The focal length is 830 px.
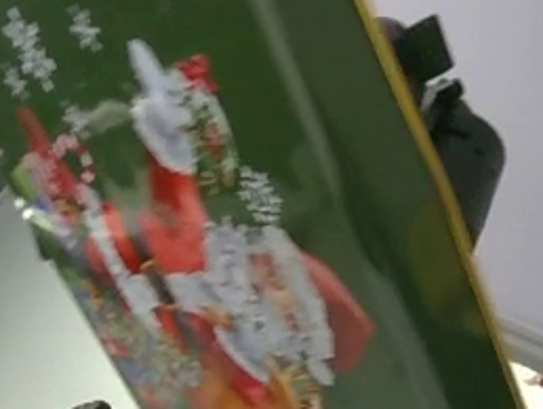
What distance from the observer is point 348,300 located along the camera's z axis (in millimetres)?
150

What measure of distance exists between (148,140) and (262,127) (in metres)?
0.041

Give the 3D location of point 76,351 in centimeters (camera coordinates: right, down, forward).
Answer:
(-63.9, 48.8, 279.2)

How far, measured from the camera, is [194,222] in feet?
0.593

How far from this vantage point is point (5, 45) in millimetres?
213

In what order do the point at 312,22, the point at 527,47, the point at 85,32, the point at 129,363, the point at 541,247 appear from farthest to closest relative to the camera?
the point at 541,247
the point at 527,47
the point at 129,363
the point at 85,32
the point at 312,22

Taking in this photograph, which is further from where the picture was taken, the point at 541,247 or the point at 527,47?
the point at 541,247

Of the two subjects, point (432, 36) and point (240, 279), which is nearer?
point (240, 279)

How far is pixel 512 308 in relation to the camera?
2.891ft

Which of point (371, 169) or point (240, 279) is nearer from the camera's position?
point (371, 169)

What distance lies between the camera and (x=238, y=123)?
0.151 metres

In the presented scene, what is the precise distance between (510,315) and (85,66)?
77.9cm

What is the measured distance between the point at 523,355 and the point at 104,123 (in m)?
0.771

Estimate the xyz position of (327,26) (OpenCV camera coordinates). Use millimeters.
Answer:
(9, -27, 134)

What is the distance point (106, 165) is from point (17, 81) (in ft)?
0.116

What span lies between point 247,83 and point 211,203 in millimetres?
36

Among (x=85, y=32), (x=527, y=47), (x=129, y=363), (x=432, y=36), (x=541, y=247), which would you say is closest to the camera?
(x=85, y=32)

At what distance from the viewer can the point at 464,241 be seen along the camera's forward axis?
144 millimetres

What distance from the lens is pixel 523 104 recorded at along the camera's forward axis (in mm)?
724

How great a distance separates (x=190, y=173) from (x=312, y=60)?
0.048m

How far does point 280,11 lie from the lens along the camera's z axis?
0.432 ft

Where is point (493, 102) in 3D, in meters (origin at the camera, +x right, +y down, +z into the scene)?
(0.197, -0.090, 0.734)

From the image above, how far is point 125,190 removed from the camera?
20.0 cm
